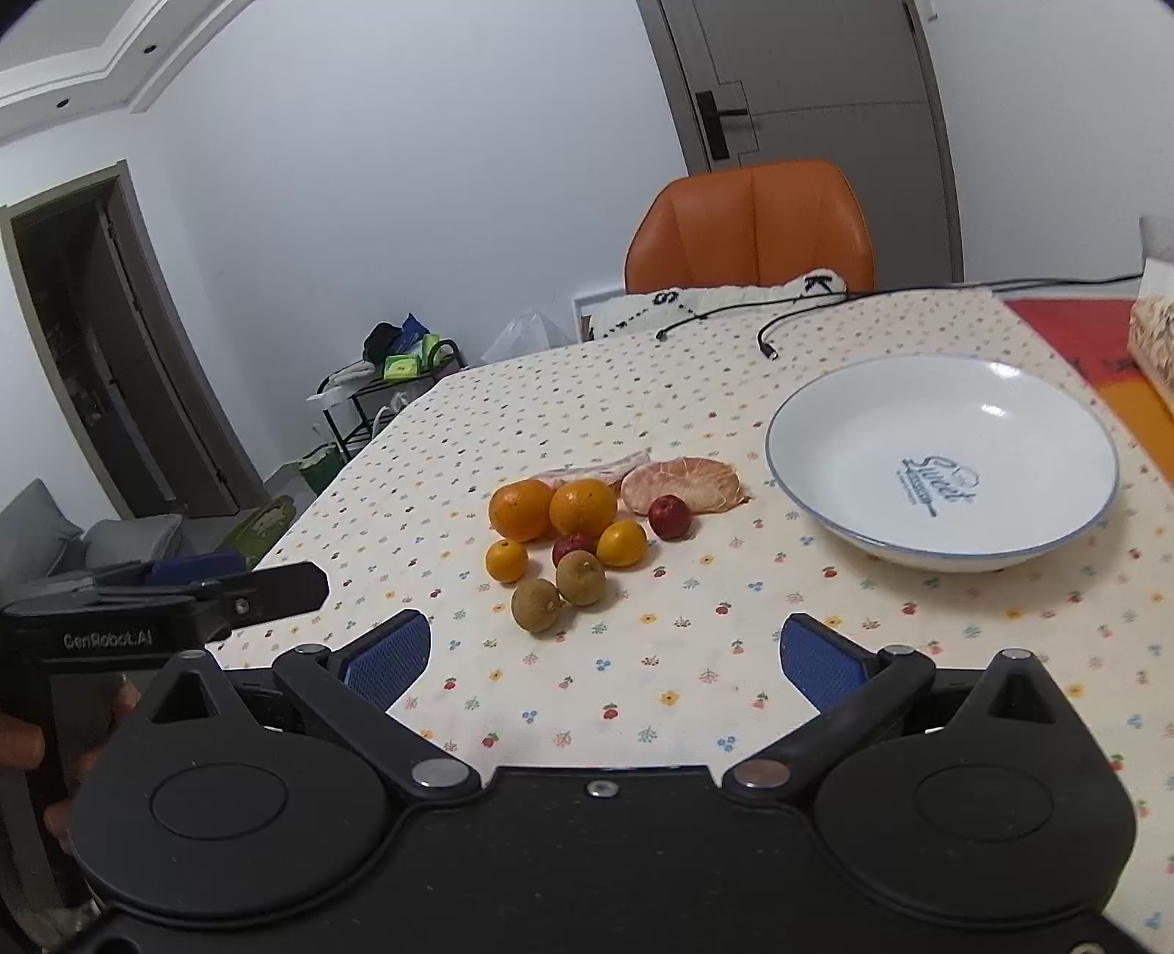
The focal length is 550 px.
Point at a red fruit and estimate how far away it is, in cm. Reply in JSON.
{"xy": [670, 518], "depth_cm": 30.2}
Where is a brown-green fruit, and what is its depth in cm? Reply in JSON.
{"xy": [580, 577], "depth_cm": 27.2}
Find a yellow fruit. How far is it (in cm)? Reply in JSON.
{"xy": [621, 544], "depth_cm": 29.2}
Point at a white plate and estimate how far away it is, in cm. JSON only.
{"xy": [939, 461], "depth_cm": 28.4}
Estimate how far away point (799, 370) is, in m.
0.444
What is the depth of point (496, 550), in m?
0.311
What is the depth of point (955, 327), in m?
0.438
